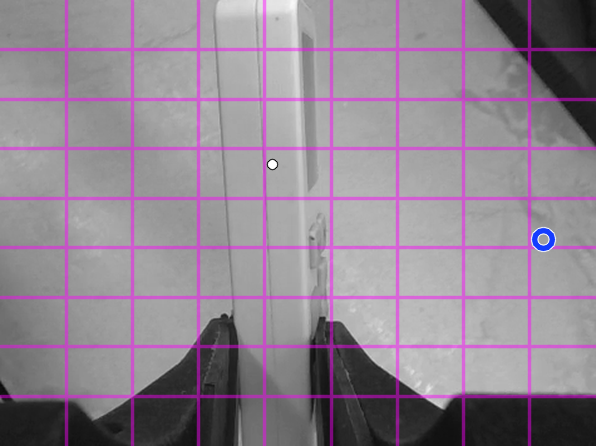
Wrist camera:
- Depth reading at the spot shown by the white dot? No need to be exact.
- 12cm.
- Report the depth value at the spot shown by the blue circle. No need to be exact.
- 41cm.
